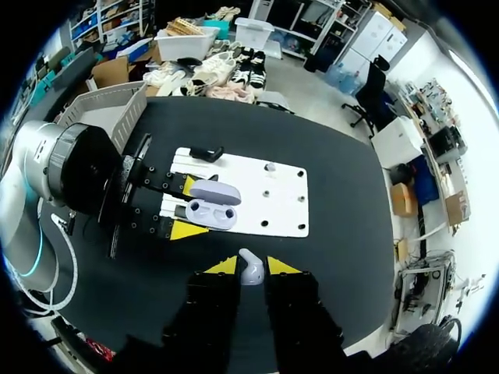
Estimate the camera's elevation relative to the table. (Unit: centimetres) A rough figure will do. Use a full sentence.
The lens's height over the table is 31 centimeters.
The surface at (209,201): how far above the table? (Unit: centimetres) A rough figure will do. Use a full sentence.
Relative to the table, the height of the surface at (209,201) is 16 centimeters.
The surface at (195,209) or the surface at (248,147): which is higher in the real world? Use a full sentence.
Of the surface at (195,209) and the surface at (248,147), the surface at (195,209) is higher.
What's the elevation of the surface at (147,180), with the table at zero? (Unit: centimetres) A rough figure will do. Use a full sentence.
Measured up from the table, the surface at (147,180) is at 16 centimeters.
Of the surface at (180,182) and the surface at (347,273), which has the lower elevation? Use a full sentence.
The one that's lower is the surface at (347,273).
